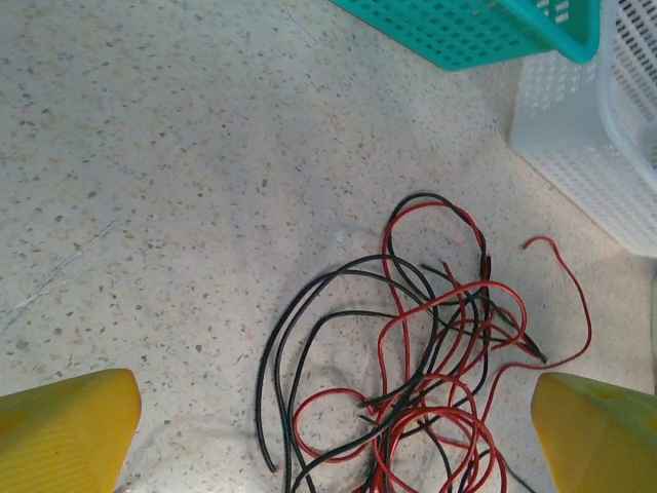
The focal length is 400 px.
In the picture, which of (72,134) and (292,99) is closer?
(72,134)

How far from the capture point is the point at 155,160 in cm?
21.7

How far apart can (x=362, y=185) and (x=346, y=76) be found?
82 mm

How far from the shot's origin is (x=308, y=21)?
0.919 feet

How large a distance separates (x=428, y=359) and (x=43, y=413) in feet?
0.91

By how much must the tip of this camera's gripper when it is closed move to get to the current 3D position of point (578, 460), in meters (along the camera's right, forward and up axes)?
(0.048, -0.015, -0.008)

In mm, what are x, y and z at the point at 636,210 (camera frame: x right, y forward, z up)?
(301, 386, 35)

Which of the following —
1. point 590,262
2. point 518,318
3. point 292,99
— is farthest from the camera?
point 590,262

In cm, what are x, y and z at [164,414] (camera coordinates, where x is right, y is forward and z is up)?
(-8.6, 20.8, -8.8)

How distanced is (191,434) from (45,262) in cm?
11.5

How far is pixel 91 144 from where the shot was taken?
7.94 inches

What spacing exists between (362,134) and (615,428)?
0.26 meters

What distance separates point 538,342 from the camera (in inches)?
15.37

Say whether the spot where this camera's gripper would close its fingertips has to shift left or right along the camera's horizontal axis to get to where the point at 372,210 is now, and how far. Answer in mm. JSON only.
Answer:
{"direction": "right", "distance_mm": 31}

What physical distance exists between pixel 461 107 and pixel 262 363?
28.1 centimetres

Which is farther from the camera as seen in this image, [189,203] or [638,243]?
[638,243]

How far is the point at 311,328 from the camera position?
10.18 inches

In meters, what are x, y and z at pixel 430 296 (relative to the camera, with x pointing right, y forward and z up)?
(0.079, 0.309, -0.039)

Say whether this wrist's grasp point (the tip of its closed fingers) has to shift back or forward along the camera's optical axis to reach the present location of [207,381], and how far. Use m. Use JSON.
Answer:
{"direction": "forward", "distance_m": 0.128}

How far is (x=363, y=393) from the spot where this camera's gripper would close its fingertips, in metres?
0.20

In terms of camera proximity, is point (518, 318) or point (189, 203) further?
point (518, 318)

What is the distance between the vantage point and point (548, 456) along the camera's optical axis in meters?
0.09

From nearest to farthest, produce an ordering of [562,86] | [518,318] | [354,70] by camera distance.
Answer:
[354,70] → [562,86] → [518,318]

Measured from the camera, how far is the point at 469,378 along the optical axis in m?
0.33

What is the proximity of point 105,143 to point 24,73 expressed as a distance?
0.04 metres

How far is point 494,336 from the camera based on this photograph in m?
0.35

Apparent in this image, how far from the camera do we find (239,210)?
0.789 feet
